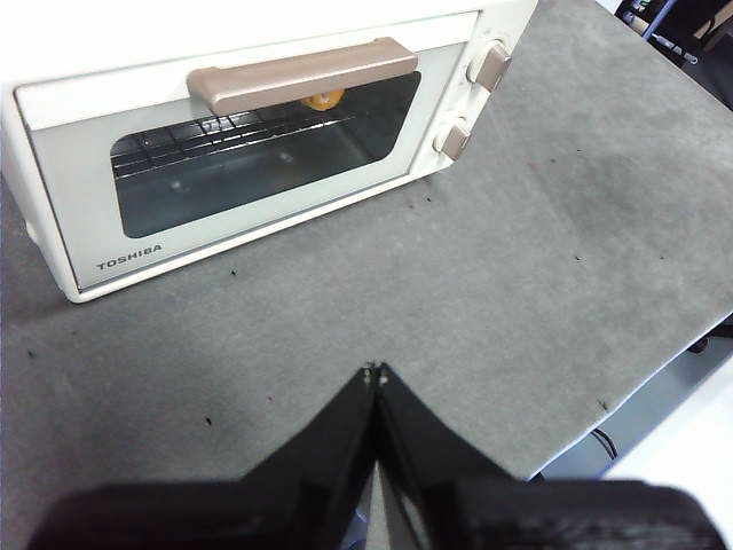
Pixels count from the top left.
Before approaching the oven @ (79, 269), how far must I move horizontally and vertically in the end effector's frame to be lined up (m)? Left by 0.183m, down by 0.039m
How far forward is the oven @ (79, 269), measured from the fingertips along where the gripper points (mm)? About 199mm
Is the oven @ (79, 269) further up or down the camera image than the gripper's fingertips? Up
